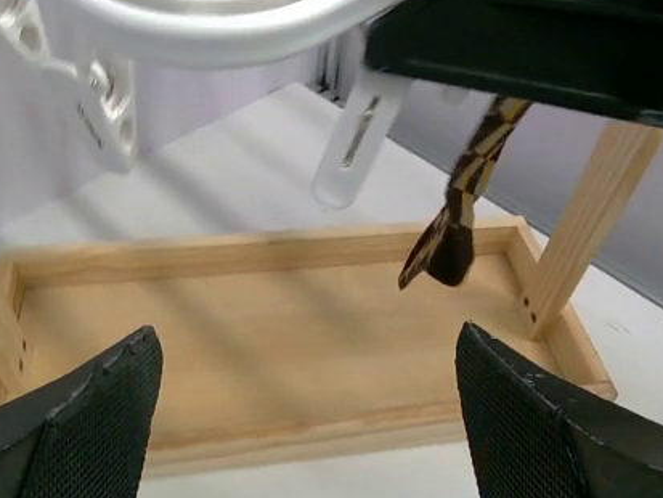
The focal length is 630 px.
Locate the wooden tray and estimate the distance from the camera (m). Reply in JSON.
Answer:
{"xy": [275, 315], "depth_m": 0.652}

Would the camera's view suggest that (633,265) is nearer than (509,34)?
No

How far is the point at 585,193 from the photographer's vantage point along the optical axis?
54.0 centimetres

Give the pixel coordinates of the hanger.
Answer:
(196,24)

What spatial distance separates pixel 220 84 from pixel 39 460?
0.814 m

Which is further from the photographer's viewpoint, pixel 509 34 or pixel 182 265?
pixel 182 265

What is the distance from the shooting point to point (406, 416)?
54.9cm

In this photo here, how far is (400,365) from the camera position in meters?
0.625

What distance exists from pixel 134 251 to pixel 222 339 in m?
0.131

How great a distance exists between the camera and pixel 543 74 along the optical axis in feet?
0.561

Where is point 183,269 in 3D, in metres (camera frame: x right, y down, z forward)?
(-0.159, 0.022, 0.669)

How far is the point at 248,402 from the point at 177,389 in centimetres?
6.8

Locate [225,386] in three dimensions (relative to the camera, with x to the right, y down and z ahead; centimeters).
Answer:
(-10.1, 13.0, 58.9)

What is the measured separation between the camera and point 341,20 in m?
0.168

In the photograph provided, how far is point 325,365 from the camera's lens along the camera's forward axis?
616 mm

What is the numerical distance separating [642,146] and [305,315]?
349 millimetres

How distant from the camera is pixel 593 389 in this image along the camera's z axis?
580 millimetres

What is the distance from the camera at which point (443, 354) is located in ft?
2.098

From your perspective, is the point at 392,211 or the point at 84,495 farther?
the point at 392,211
